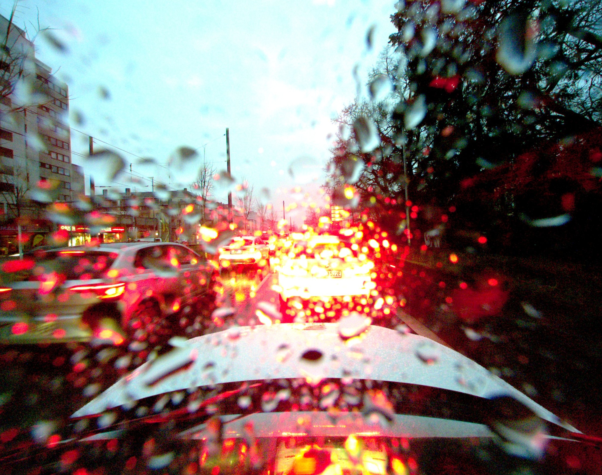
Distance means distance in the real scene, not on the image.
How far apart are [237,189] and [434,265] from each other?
19.9 metres

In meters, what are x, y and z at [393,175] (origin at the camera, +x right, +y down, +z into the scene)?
(5.83, -3.85, 14.98)

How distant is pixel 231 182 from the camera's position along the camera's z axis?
760 inches

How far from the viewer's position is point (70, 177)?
51.3 metres

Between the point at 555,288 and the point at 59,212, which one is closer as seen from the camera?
the point at 555,288

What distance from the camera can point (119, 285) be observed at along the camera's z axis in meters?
3.06

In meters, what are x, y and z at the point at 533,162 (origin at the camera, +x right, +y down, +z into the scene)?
(6.20, -1.99, 6.32)

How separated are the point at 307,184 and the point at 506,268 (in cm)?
3154

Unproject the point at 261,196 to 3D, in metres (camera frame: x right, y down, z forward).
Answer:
(-5.61, -5.79, 34.22)

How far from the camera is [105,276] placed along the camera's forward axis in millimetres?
2960

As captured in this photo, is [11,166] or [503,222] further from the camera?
[11,166]

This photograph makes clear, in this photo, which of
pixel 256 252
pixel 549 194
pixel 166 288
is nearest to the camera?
pixel 166 288

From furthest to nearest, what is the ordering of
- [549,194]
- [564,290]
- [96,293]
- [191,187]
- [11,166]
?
[11,166] > [191,187] > [549,194] > [564,290] > [96,293]

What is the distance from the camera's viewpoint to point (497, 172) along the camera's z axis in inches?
268

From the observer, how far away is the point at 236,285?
10600 mm

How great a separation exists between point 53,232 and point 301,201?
37830 millimetres

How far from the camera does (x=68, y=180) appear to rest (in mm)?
50754

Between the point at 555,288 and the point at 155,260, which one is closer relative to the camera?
the point at 155,260

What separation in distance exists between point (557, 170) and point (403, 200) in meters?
8.60

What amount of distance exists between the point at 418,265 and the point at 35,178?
62.0 metres

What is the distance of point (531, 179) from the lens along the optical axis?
5925 mm

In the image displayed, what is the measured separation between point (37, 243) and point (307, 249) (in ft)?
153

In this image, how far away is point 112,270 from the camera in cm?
306
